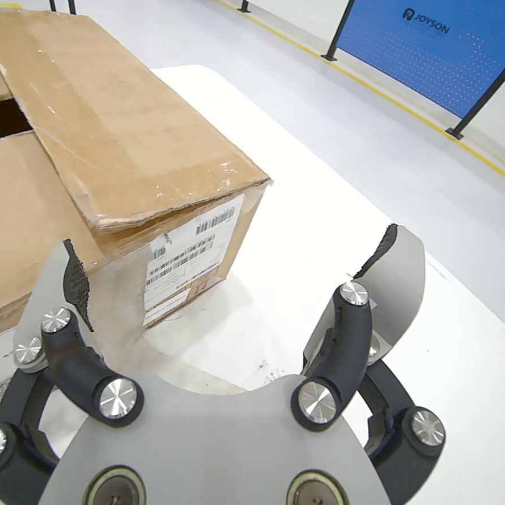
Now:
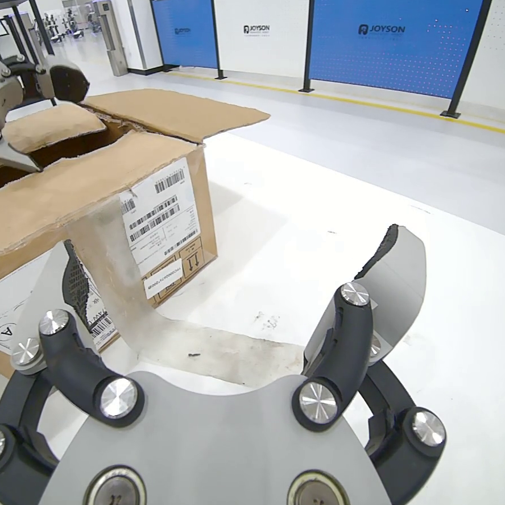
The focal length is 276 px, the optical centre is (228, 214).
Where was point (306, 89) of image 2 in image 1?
[329, 56]
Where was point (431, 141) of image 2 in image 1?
[430, 156]
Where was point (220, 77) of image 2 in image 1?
[243, 10]
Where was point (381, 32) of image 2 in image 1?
[425, 24]
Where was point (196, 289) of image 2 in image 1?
[197, 316]
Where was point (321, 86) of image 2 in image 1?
[344, 59]
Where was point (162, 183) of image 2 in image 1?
[206, 225]
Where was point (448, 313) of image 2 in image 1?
[437, 401]
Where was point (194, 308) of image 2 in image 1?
[191, 341]
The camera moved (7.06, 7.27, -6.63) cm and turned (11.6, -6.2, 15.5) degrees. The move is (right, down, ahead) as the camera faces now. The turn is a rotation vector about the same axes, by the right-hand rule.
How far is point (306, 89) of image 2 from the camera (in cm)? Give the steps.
Match in image 1: (329, 56)
Lens distortion: too large to triangulate
Depth by eye: about 302.5 cm
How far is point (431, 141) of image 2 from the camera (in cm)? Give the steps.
Match in image 1: (430, 156)
Lens distortion: too large to triangulate
Depth by eye: about 186.7 cm
